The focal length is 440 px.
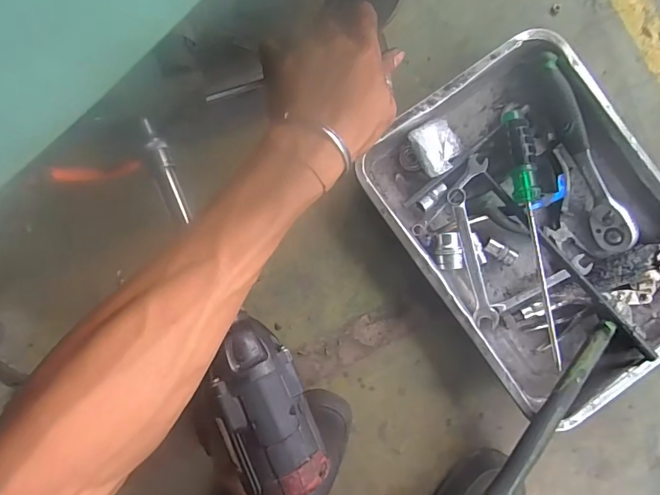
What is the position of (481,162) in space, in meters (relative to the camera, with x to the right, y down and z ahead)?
(0.180, -0.101, 0.531)

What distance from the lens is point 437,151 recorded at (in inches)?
21.02

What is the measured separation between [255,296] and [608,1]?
0.600 metres

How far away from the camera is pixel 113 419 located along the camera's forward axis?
214 mm

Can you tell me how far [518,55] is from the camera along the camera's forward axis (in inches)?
21.60

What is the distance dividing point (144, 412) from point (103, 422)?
19 mm

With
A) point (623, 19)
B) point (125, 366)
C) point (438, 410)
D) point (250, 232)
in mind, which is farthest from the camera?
point (623, 19)

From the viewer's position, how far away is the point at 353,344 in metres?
0.542

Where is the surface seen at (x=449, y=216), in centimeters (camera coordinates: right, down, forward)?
(14.8, -3.8, 55.4)

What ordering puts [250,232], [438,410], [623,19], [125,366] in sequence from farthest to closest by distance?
[623,19], [438,410], [250,232], [125,366]

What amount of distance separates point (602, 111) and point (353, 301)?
0.366 m

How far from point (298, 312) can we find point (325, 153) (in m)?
0.307

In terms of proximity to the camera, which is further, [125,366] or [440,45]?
[440,45]

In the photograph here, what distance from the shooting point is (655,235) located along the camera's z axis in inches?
21.75

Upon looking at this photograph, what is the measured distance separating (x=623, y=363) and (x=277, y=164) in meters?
0.465

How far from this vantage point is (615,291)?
0.539 m

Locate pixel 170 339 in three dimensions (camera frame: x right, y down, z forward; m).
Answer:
(-0.083, 0.048, 0.231)

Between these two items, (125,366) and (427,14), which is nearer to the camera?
(125,366)

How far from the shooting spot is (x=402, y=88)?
57.6cm

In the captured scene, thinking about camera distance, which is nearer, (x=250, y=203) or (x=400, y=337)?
(x=250, y=203)

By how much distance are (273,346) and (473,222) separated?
34.6cm

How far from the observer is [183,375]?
0.775ft

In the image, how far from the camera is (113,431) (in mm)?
214
